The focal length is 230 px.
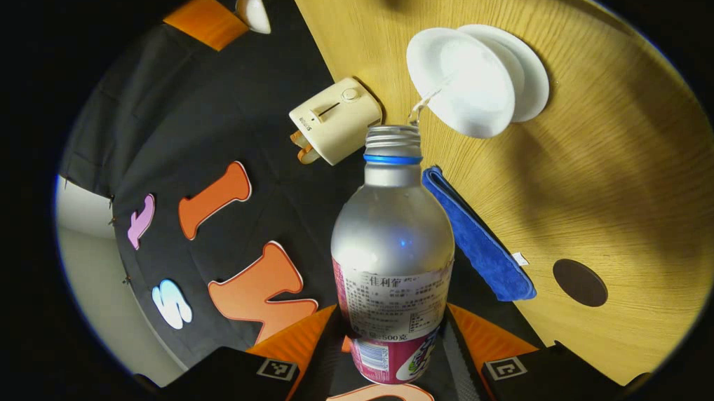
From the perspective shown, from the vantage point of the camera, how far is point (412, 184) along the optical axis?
0.097m

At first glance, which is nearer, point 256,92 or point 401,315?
point 401,315

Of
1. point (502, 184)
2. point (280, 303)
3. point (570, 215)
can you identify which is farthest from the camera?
point (280, 303)

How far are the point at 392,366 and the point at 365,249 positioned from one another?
9.2 centimetres

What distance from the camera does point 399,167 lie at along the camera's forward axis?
93 millimetres

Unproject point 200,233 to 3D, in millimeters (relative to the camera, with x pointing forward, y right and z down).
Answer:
(584, -505, 104)

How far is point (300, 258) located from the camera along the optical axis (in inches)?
20.97

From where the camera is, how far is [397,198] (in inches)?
3.69

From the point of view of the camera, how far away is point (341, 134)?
0.392 metres

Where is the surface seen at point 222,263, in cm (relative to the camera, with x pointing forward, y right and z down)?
(56.5, -41.4, 20.4)

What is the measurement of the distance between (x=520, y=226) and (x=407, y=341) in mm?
220

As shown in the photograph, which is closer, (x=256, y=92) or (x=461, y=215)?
(x=461, y=215)

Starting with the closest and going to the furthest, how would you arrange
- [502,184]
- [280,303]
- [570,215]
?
[570,215]
[502,184]
[280,303]

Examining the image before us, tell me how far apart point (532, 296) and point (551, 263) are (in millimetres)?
124

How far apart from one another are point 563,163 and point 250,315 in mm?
722

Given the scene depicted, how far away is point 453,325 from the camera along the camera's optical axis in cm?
9.6

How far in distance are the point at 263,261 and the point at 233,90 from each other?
53.8 centimetres

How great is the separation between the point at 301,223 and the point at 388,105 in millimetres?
381

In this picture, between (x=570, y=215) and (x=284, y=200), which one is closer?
(x=570, y=215)

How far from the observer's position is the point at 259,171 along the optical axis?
563 mm

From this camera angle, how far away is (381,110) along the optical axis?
1.299 ft

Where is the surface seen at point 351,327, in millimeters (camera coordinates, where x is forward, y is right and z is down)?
(107, -6, 80)

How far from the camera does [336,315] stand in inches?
4.73
